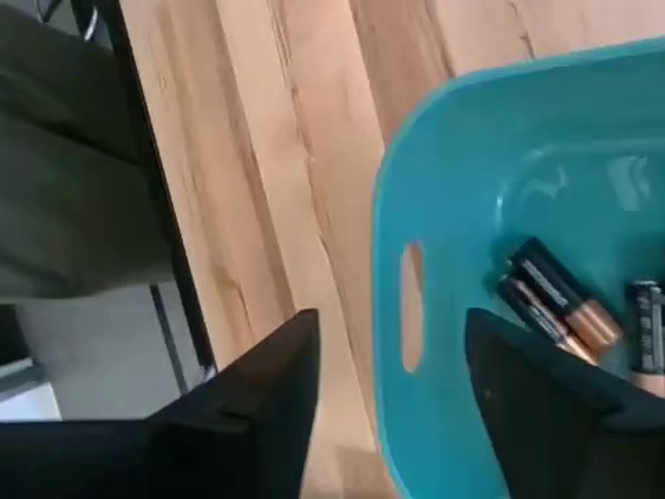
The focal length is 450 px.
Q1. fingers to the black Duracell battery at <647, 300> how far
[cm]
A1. 10.8

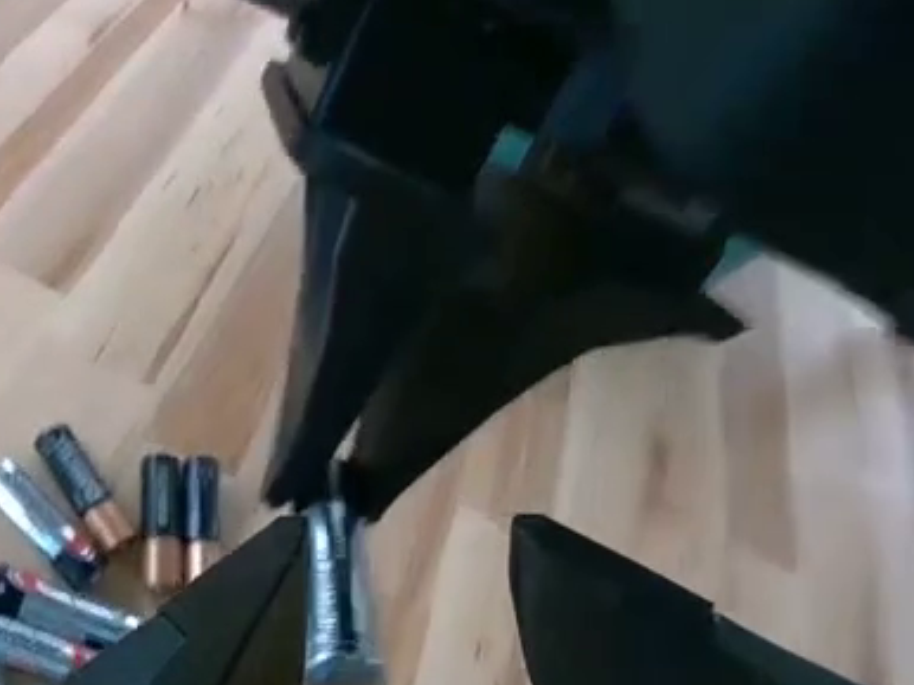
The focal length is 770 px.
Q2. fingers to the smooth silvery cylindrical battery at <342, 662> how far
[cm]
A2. 2.3

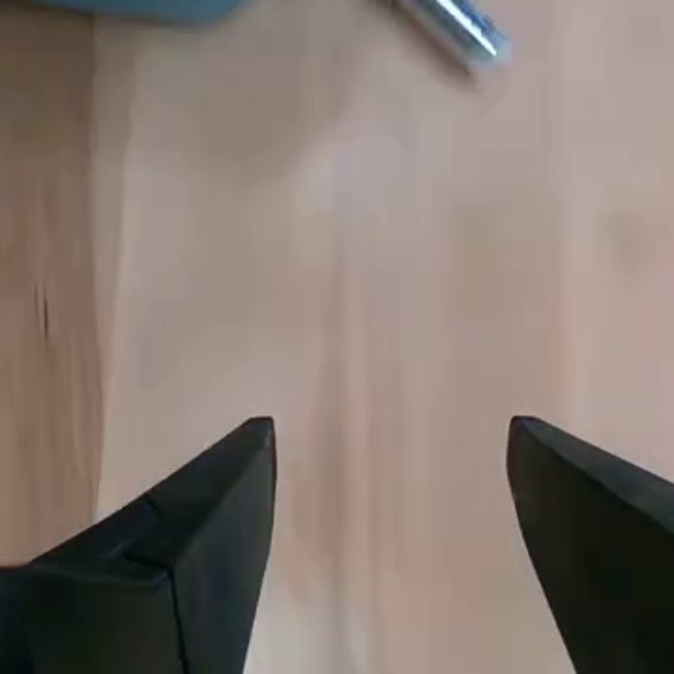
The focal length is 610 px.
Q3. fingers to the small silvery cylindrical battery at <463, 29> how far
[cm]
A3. 14.0

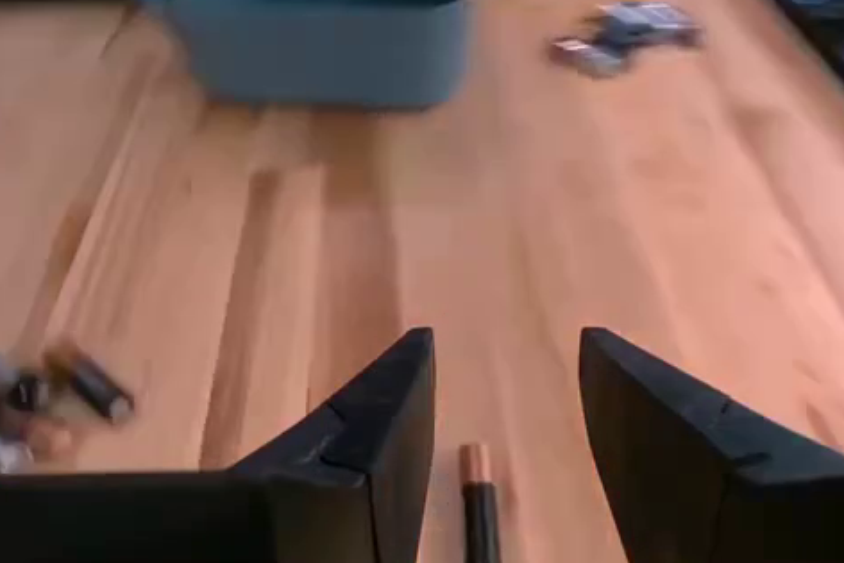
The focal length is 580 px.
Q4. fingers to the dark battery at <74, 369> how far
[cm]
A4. 24.1

